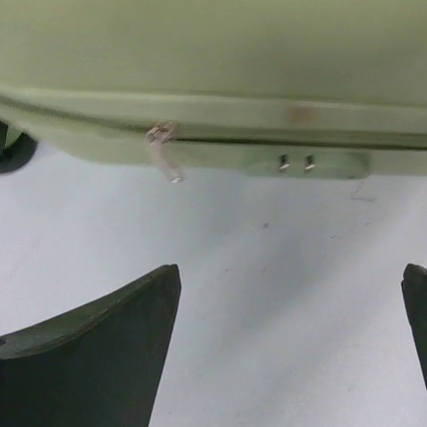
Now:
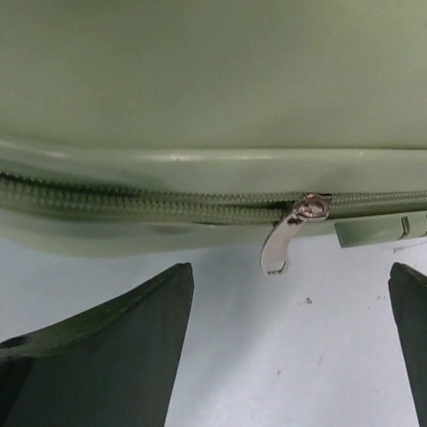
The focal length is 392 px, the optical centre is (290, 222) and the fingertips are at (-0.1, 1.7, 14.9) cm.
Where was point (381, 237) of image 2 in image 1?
[264, 169]
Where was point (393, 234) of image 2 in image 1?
[273, 167]
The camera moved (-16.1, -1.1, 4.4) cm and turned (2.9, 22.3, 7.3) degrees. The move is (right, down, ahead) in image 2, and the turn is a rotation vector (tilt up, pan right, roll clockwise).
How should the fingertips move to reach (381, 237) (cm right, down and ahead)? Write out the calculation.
In image 1: (264, 169)
Lens distortion: small
With the camera's turn undone = (264, 169) rotated by (-2.9, -22.3, -7.3) degrees = (93, 199)
Shift in x = 93 - 381 = -288 px
Pixels from centre = 93 - 290 = -197 px
Depth = (focal length × move right - pixels from centre × move ahead) / shift = (392 × (-16.1) - (-197) × 4.4) / (-288) = (-6311.2 - (-866.8)) / (-288) = -5444.4 / (-288) = 18.9 cm
Right of the camera = (x - centre x) × depth / focal length = (381 - 290) × 18.9 / 392 = 4.4 cm
Down from the camera = (y - centre y) × depth / focal length = (237 - 222) × 18.9 / 392 = 0.7 cm
From the fingertips = (right, down, depth) - fingertips = (4.4, 0.7, 18.9) - (-0.1, 1.7, 14.9) = (4.5, -1.0, 4.0) cm
Between the fingers? no
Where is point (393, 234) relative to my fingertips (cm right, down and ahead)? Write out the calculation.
In image 1: (273, 167)
Lens distortion: small
With the camera's turn undone = (273, 167) rotated by (-2.9, -22.3, -7.3) degrees = (103, 196)
Shift in x = 103 - 393 = -290 px
Pixels from centre = 103 - 290 = -187 px
Depth = (focal length × move right - pixels from centre × move ahead) / shift = (392 × (-16.1) - (-187) × 4.4) / (-290) = (-6311.2 - (-822.8)) / (-290) = -5488.4 / (-290) = 18.9 cm
Right of the camera = (x - centre x) × depth / focal length = (393 - 290) × 18.9 / 392 = 5.0 cm
Down from the camera = (y - centre y) × depth / focal length = (234 - 222) × 18.9 / 392 = 0.6 cm
From the fingertips = (right, down, depth) - fingertips = (5.0, 0.6, 18.9) - (-0.1, 1.7, 14.9) = (5.1, -1.1, 4.0) cm
Between the fingers? no
